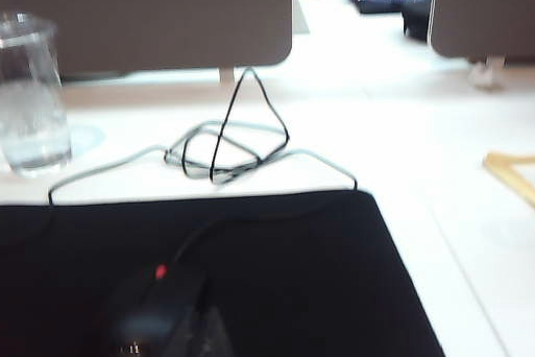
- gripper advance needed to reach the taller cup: 341 mm
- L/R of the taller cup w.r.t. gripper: left
